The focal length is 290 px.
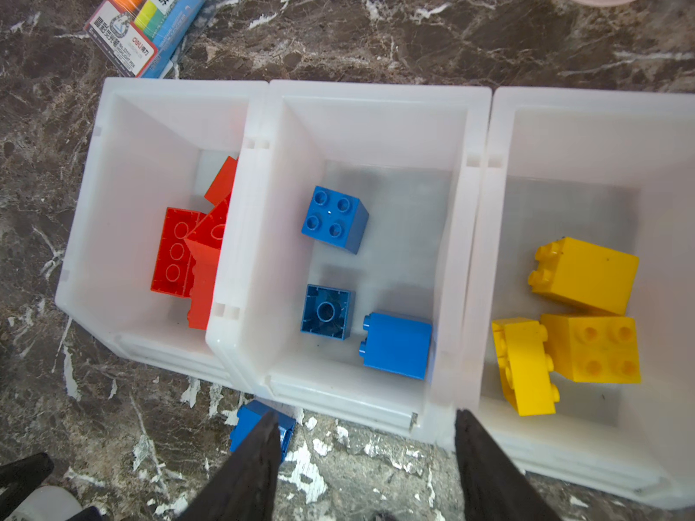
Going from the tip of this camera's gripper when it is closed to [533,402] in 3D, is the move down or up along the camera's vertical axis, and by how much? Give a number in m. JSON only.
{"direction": "down", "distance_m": 0.024}

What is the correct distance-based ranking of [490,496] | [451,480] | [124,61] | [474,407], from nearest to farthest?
[490,496], [474,407], [451,480], [124,61]

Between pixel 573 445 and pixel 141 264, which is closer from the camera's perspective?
pixel 573 445

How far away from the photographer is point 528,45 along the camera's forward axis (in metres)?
0.210

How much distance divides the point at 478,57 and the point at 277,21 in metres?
0.181

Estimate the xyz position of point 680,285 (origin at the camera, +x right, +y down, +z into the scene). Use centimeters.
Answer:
(17.3, 1.2, 14.0)

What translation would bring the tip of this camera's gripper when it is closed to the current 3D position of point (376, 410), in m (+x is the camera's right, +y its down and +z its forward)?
(0.013, 0.033, 0.078)

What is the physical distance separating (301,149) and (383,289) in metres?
0.108

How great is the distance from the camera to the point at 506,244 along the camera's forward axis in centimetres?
19.7

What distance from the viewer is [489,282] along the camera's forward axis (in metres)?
0.128

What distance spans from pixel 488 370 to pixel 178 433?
0.252 meters

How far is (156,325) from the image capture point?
0.798 feet

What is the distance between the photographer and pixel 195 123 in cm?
21.9

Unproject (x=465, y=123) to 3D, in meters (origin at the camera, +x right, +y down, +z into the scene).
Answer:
(0.058, -0.062, 0.138)

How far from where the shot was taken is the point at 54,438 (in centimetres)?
28.5

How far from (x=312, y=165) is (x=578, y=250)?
17.6 cm

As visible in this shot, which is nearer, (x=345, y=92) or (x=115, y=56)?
(x=345, y=92)

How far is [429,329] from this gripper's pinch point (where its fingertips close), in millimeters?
94

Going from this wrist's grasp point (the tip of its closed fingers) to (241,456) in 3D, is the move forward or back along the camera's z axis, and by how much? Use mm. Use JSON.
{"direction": "back", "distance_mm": 18}

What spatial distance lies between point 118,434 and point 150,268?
14.6 centimetres

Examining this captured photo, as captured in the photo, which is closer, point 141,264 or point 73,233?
point 73,233

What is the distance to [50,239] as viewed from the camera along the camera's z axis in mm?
312

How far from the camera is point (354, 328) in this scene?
220 millimetres

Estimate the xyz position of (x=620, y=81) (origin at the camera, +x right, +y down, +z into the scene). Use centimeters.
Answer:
(19.0, -11.7, 19.1)

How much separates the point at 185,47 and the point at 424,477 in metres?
0.405

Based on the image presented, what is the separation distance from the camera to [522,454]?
0.496 ft

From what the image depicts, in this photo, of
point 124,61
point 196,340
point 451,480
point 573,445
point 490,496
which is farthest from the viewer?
point 124,61
